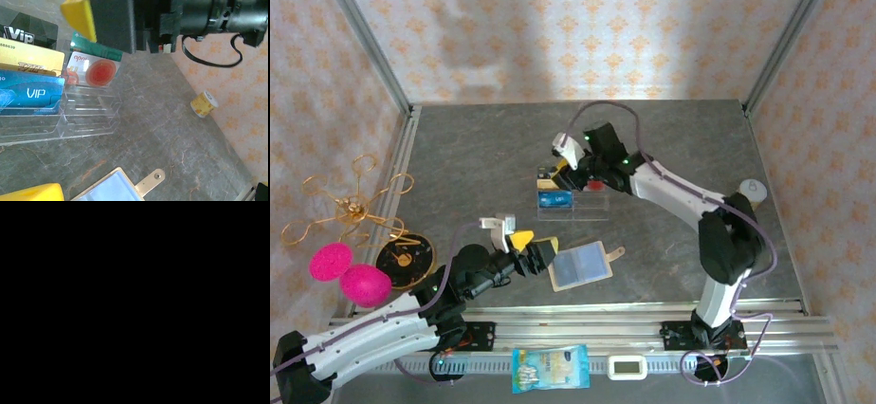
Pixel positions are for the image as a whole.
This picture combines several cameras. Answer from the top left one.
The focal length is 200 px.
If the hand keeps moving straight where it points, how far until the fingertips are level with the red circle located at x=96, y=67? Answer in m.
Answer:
0.240
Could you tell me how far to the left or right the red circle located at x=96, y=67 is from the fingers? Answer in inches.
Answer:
3.9 left
